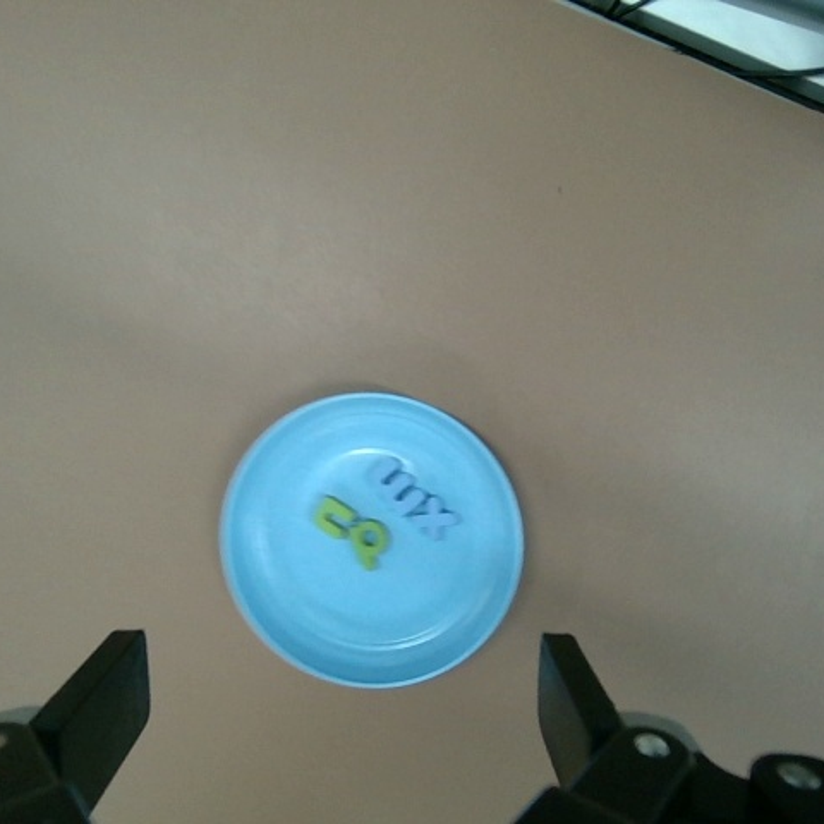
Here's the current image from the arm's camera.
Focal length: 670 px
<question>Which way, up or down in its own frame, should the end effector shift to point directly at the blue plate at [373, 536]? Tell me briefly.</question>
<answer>It's down.</answer>
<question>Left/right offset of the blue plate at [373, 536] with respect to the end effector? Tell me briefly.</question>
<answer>It comes to 0.2 cm to the right.</answer>
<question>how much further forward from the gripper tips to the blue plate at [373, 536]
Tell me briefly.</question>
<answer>Still 29.3 cm.</answer>
